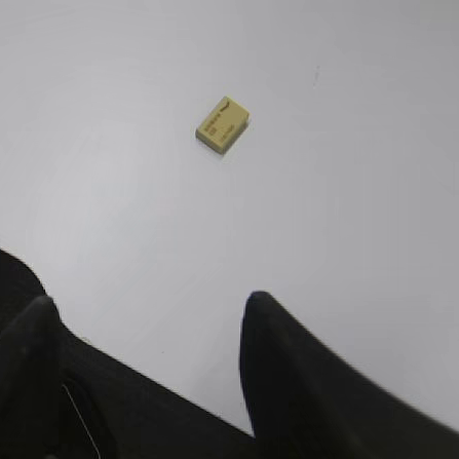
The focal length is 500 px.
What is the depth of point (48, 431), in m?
0.108
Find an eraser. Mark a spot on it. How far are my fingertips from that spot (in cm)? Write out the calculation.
Where the fingertips would meet: at (153, 333), depth ≈ 12.1 cm
Eraser: at (226, 122), depth ≈ 33.0 cm
Ahead = object depth - fingertip depth = 33.0 - 12.1 = 20.9 cm
Right of the fingertips ≈ 4.5 cm
Down from the fingertips ≈ -9.4 cm
Total distance = √(ahead² + right² + down²) = √(20.9² + 4.5² + (-9.4)²) = 23.4 cm
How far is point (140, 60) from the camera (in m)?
0.355
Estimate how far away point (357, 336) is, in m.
0.306
